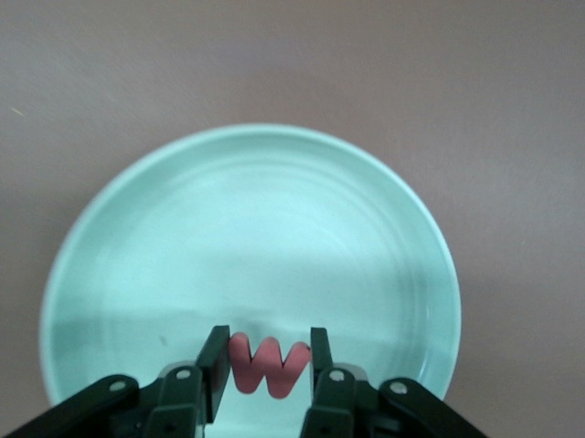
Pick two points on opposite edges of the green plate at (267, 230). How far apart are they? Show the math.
Actual size ≈ 18.5 cm
Edges: (54, 265), (450, 259)
Apparent size = √((450 − 54)² + (265 − 259)²) = 396 px
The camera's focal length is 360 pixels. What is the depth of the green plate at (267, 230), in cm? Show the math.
Depth = focal length × actual size / apparent size = 360 × 18.5 / 396 = 16.8 cm
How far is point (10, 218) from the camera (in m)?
0.173
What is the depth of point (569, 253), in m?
0.217
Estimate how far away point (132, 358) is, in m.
0.179
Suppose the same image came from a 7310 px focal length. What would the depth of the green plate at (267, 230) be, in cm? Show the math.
Depth = focal length × actual size / apparent size = 7310 × 18.5 / 396 = 341.5 cm
